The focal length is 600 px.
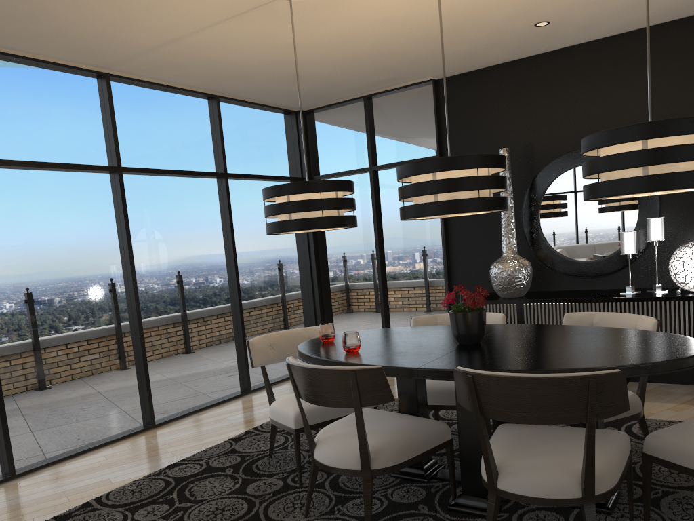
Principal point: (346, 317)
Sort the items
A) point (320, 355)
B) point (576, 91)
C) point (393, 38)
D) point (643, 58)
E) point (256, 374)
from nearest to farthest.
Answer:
point (320, 355) → point (393, 38) → point (643, 58) → point (576, 91) → point (256, 374)

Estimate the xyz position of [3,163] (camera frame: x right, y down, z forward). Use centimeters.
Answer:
(-220, -99, 384)

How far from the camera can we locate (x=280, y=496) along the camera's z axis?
3.22 m

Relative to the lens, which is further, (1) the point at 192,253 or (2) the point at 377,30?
(1) the point at 192,253

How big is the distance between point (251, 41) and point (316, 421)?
2598 mm

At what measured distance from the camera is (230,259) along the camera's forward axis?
217 inches

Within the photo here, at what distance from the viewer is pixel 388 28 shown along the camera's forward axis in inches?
159

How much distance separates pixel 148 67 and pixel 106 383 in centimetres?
236

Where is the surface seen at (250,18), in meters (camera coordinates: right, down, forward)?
(-0.59, -1.83, 3.66)

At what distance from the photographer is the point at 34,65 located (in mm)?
4059

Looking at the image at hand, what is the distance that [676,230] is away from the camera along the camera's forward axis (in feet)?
15.0

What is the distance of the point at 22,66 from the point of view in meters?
3.99

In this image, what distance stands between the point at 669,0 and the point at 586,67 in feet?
2.69

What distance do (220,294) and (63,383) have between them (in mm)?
1628

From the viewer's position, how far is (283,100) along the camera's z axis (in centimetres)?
573

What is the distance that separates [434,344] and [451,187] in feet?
2.67

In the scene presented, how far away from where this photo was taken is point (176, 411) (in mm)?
5026

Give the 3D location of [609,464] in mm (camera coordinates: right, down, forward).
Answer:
(1002, 558, 2283)

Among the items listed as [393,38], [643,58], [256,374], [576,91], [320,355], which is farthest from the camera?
[256,374]

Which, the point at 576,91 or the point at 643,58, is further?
the point at 576,91

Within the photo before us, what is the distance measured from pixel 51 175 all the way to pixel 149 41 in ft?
3.75

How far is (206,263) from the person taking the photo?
17.4 ft

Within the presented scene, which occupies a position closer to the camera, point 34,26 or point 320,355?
point 320,355
